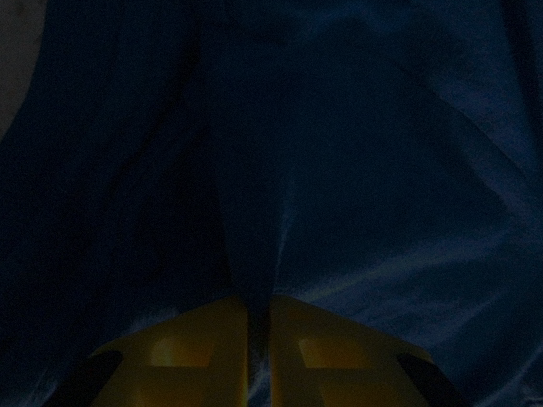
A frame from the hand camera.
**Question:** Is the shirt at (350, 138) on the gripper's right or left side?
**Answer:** To bring the tool in line with the shirt at (350, 138), nudge it right.

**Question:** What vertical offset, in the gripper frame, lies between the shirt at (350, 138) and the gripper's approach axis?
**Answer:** The up/down offset of the shirt at (350, 138) from the tool axis, in the end effector's frame, is 0.035 m up.

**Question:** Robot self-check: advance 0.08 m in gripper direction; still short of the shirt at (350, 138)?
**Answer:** No

